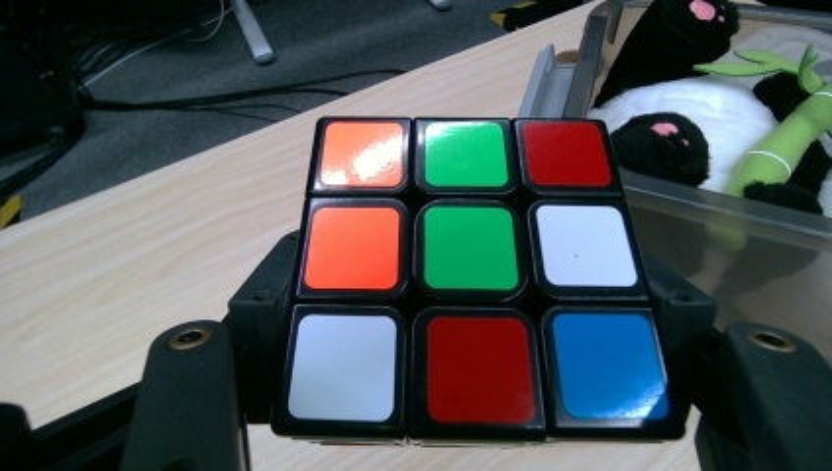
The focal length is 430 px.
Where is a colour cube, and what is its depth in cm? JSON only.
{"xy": [475, 338], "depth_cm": 7.0}
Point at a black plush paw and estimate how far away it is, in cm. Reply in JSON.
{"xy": [660, 144], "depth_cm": 17.5}
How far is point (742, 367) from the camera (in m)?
0.06
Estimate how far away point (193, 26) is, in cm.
169.6
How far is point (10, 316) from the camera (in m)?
0.29
